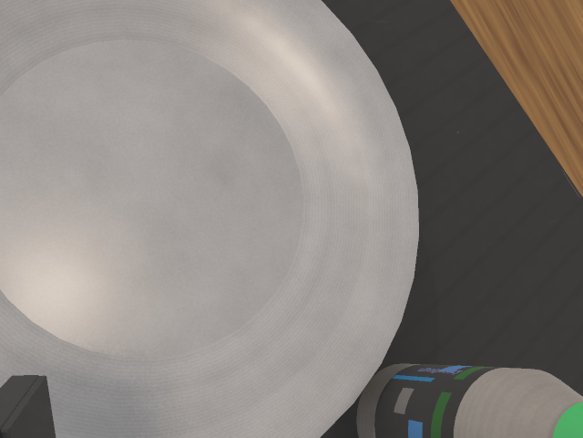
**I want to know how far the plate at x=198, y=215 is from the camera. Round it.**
about 22 cm

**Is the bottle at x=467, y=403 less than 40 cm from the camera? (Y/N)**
Y

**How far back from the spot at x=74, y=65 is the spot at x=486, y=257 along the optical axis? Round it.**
about 6 cm

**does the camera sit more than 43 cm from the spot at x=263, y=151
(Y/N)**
N

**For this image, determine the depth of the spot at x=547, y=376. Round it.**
about 17 cm

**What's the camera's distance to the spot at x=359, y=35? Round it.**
about 28 cm

